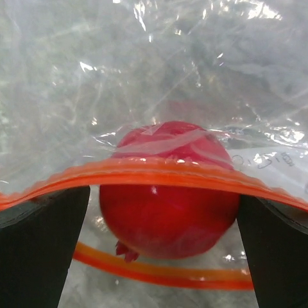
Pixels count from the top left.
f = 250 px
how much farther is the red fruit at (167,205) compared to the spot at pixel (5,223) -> From the camera, the red fruit at (167,205) is more distant than the spot at pixel (5,223) by 1.3 inches.
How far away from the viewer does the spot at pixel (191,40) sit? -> The camera is separated from the spot at pixel (191,40) by 8.6 inches.
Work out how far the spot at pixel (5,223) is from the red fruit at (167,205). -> The real-world distance between the spot at pixel (5,223) and the red fruit at (167,205) is approximately 2.5 inches.
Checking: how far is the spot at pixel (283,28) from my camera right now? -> Along the camera's viewing axis, the spot at pixel (283,28) is 8.4 inches out.
